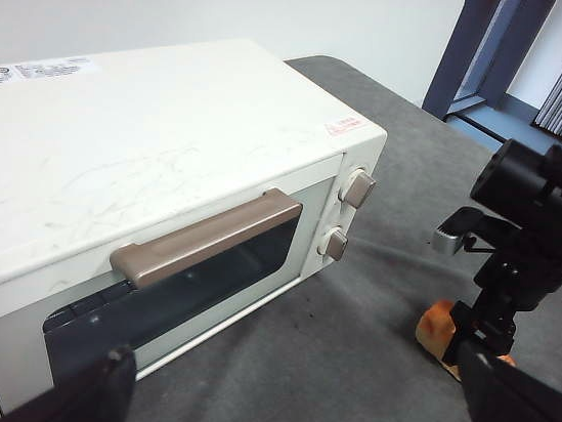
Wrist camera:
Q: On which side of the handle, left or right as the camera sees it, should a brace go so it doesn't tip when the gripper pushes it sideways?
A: left
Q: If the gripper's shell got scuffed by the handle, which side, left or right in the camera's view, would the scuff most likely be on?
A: left
